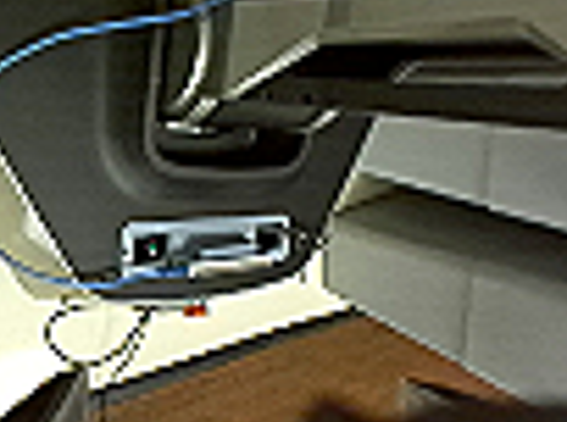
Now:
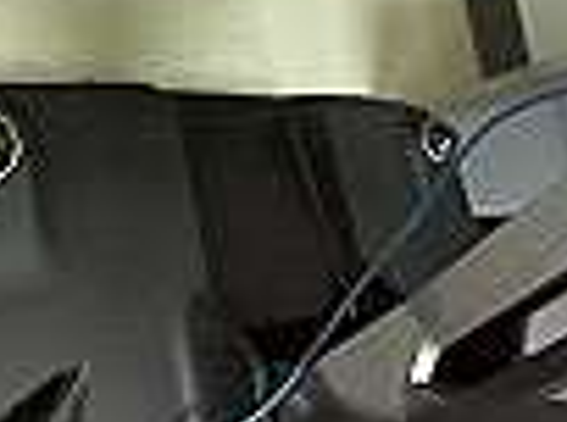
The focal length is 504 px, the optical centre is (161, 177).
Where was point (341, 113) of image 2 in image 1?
out of view
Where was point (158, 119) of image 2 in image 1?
out of view
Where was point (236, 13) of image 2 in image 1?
out of view
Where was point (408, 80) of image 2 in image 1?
out of view
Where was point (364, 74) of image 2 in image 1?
out of view
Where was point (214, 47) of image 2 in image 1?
out of view
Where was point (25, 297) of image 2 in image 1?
out of view
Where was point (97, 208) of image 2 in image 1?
out of view
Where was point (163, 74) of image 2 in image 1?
out of view
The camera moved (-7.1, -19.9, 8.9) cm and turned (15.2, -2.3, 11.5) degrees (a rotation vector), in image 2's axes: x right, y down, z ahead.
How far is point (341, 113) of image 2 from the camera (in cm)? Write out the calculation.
In image 1: out of view, so can't triangulate
Estimated depth ≈ 57.1 cm
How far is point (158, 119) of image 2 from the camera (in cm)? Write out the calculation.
In image 1: out of view, so can't triangulate
Estimated depth ≈ 44.1 cm
